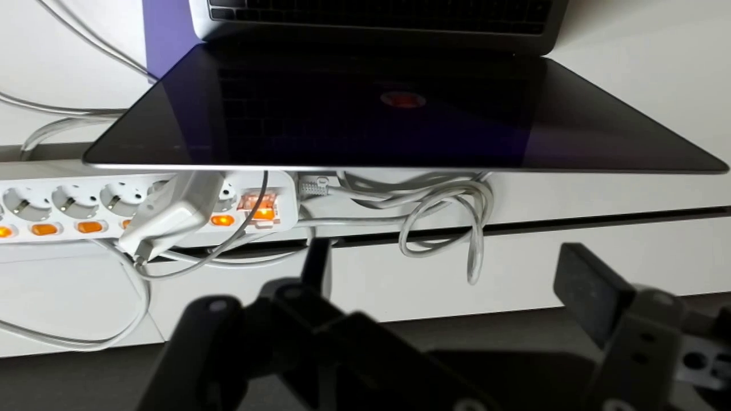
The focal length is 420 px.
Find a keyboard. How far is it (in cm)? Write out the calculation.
Location: (491, 17)
Edges: (211, 17), (547, 17)
Size in the image = 547 - 211 = 336 px
Physical size ≈ 27.4 cm
Distance from the camera = focal length × physical size / size in the image = 420 × 27.4 / 336 = 34.2 cm
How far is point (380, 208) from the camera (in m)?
0.441
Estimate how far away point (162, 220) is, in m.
0.313
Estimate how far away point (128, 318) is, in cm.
54.7
